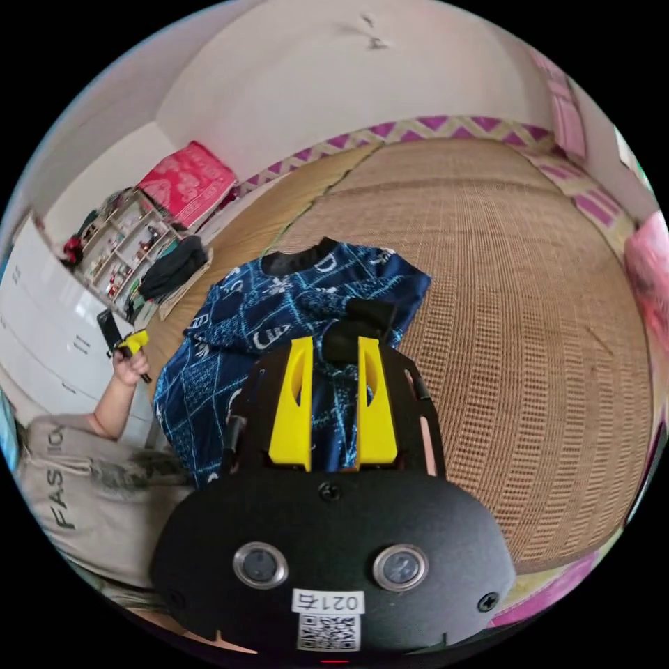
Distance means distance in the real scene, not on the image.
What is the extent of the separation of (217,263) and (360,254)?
0.857 meters

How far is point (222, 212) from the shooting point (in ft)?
7.305

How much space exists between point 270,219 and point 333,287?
2.618ft

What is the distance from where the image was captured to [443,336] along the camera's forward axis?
0.964 feet

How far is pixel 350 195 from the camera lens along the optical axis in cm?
68.7

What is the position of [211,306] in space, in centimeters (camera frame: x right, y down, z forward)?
(-42.8, -11.7, 58.3)

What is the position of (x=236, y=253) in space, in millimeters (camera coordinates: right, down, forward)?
(-490, -424, 825)

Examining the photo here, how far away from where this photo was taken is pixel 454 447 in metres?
0.214

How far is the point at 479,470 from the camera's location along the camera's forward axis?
0.605 ft

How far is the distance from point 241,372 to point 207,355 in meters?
0.177

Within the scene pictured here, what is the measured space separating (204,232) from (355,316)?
2.746 m

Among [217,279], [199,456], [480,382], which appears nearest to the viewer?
[480,382]

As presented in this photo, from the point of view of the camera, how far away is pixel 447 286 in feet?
1.088

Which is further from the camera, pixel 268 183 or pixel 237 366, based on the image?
pixel 268 183

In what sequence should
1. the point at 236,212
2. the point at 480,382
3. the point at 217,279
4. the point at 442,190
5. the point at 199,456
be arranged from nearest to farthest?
the point at 480,382, the point at 199,456, the point at 442,190, the point at 217,279, the point at 236,212

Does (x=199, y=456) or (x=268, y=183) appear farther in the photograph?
(x=268, y=183)

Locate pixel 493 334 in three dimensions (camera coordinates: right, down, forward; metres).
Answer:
(0.248, -0.011, 0.258)

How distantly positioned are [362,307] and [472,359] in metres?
0.201

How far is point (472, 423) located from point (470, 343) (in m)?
0.121

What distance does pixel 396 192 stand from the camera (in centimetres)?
58.5

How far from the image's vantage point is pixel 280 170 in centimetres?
190.7

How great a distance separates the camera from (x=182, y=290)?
2.961 ft

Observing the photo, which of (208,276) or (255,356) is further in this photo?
(208,276)
